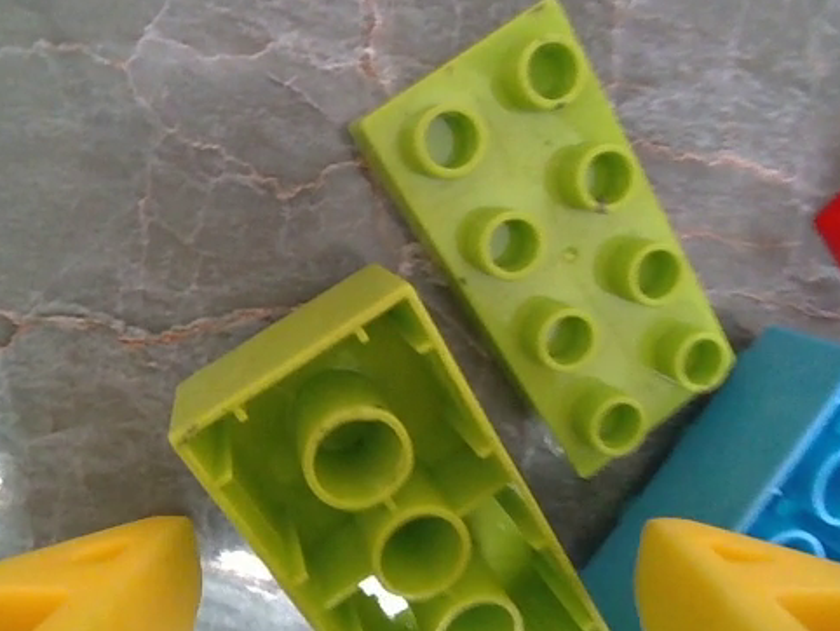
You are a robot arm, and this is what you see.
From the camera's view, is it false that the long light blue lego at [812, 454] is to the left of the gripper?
yes

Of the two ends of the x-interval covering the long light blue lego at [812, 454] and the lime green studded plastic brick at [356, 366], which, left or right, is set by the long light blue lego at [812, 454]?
right

